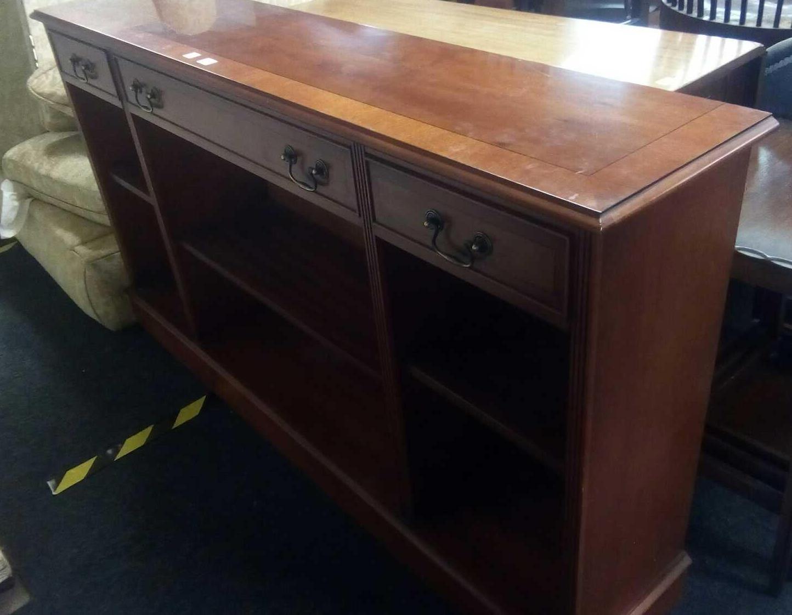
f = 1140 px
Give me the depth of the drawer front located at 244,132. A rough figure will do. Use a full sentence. From where the picture was taken, the drawer front located at 244,132 is about 6 ft away.
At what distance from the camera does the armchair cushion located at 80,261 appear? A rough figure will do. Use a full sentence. The camera is separated from the armchair cushion located at 80,261 by 9 ft.
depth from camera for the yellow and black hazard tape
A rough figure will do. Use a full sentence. As far as I can tell, the yellow and black hazard tape is 8 ft from the camera.
